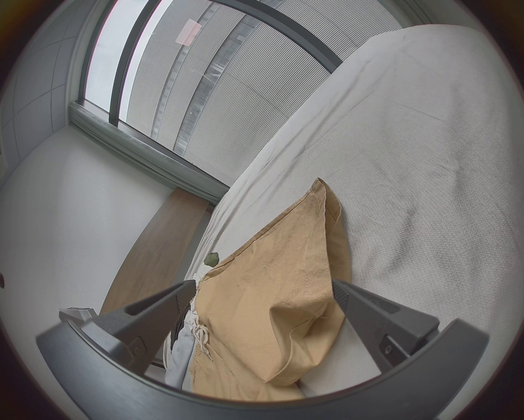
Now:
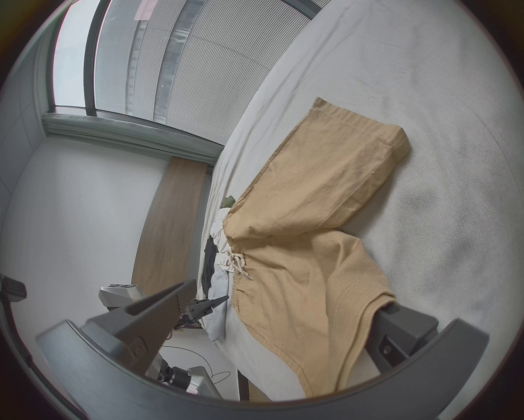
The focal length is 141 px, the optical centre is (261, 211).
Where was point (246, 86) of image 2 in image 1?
[259, 134]
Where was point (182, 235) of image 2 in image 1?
[165, 270]
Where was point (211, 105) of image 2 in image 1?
[223, 147]
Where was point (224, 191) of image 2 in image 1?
[213, 243]
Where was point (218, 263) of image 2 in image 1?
[187, 321]
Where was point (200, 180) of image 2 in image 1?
[198, 218]
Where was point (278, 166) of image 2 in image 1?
[259, 252]
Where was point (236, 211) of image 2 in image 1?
[213, 276]
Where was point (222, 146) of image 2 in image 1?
[227, 188]
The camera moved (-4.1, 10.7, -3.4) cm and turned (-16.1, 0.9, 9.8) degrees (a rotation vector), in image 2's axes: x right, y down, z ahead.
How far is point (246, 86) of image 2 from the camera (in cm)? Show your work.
Same point in image 1: (259, 134)
Lens distortion: too large to triangulate
Depth ~ 87.3 cm
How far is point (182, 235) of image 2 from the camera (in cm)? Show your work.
Same point in image 1: (165, 270)
Lens distortion: too large to triangulate
Depth ~ 100.7 cm
